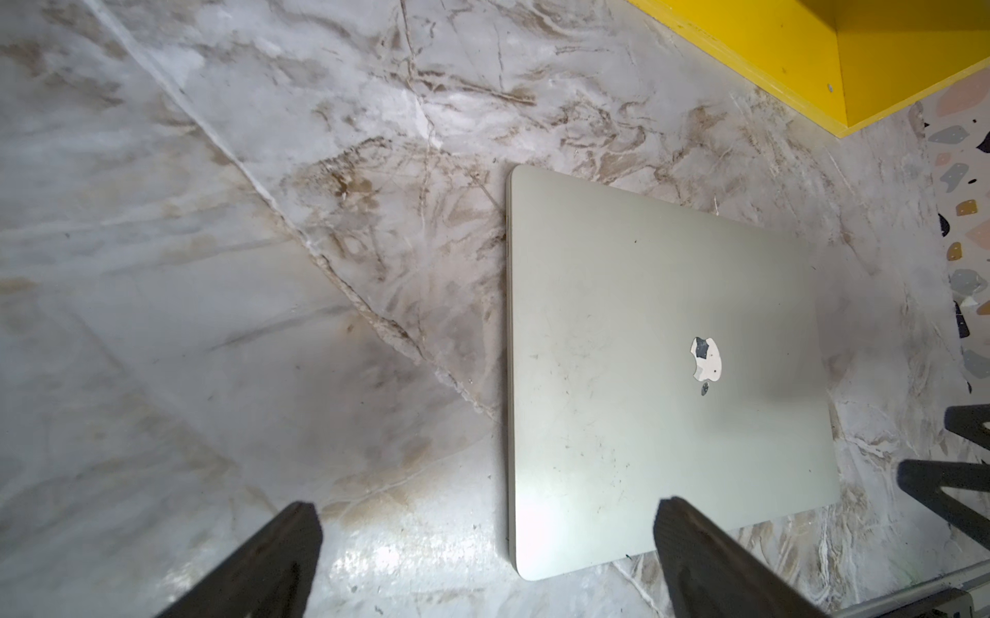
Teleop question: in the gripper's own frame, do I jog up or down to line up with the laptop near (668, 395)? It's down in the gripper's frame.
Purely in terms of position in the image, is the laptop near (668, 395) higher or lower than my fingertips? The laptop near (668, 395) is higher in the image.
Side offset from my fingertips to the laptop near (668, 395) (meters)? From here, 0.121 m to the right.
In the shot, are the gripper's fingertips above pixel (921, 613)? Yes.
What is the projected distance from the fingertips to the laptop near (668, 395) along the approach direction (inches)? Approx. 4.9 in.
